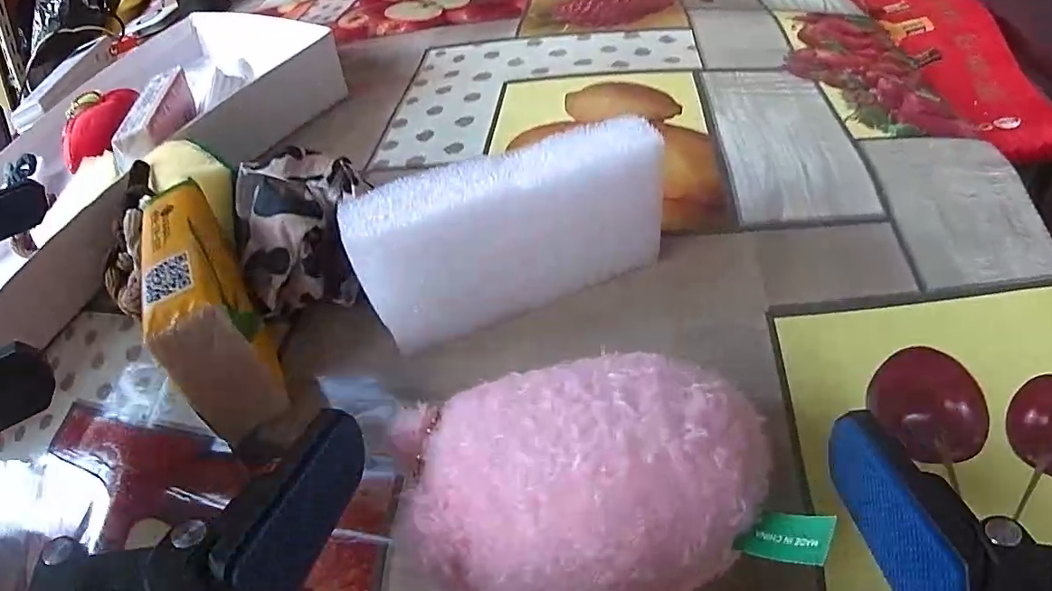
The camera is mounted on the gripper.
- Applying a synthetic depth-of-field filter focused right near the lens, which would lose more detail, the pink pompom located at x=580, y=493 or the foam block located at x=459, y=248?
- the foam block
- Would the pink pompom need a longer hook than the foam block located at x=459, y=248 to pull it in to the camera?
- no
